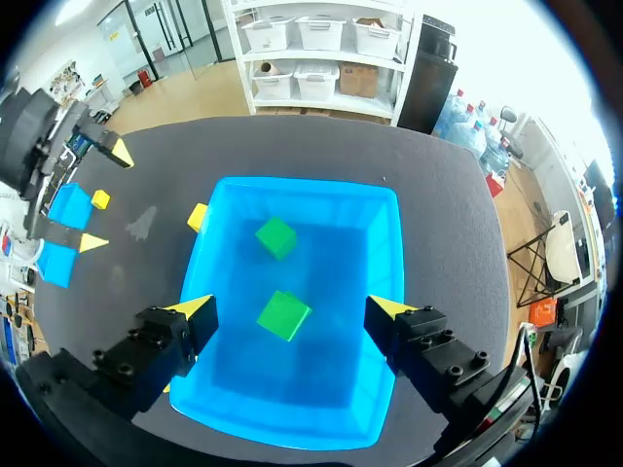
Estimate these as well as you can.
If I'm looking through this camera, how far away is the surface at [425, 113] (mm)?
1117 millimetres

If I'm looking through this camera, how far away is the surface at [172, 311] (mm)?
72 millimetres

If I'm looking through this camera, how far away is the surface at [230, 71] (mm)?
2058 millimetres

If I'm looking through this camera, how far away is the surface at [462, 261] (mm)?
203 millimetres

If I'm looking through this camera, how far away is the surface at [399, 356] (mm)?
66 millimetres

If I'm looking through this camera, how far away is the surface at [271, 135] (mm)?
315 millimetres

